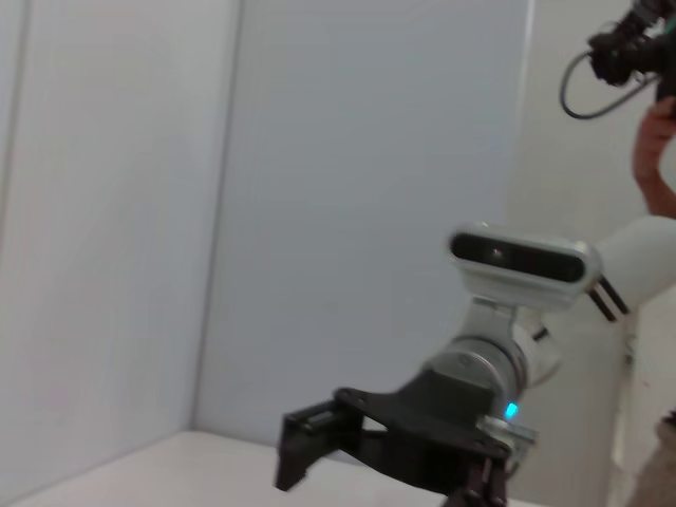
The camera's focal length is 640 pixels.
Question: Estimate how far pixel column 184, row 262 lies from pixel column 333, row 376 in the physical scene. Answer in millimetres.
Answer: about 236 millimetres

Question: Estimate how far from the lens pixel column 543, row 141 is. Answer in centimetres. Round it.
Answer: about 127 centimetres

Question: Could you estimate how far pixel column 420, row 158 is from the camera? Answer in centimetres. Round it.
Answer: about 78 centimetres

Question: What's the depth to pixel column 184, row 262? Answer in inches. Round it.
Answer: about 31 inches

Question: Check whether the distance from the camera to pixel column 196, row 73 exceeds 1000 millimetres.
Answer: no

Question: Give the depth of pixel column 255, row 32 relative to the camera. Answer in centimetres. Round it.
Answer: about 83 centimetres

